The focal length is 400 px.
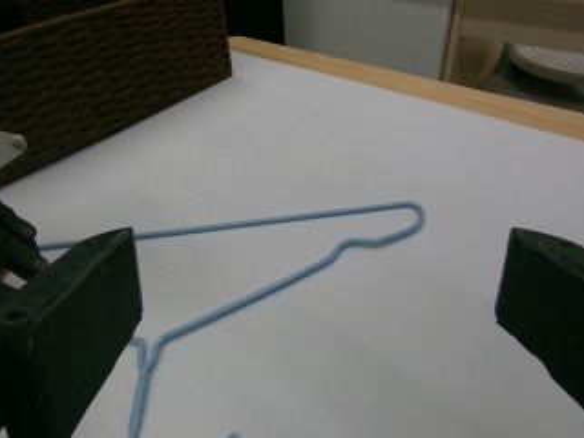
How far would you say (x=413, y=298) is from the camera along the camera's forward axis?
9.84 inches

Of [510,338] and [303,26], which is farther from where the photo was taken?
[303,26]

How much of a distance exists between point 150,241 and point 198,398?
0.449ft

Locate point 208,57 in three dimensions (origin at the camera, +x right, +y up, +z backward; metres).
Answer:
(-0.104, 0.201, -0.490)

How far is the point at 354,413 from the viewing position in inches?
7.94

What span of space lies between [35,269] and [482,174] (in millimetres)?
338

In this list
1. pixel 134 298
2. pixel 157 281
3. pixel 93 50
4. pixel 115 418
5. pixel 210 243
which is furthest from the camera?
pixel 93 50

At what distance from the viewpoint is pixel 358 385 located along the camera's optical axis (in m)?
0.212

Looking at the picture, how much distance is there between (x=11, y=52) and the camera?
1.118ft

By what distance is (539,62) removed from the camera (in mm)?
1559

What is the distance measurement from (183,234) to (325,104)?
0.232m

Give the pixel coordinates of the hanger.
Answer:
(280,219)

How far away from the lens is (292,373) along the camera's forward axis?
0.721 feet

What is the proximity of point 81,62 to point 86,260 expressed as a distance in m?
0.388

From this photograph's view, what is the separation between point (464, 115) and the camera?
1.332 feet

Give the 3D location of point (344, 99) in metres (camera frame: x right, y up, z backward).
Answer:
(0.059, 0.136, -0.454)

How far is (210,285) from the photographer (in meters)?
0.270

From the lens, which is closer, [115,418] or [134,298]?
[134,298]
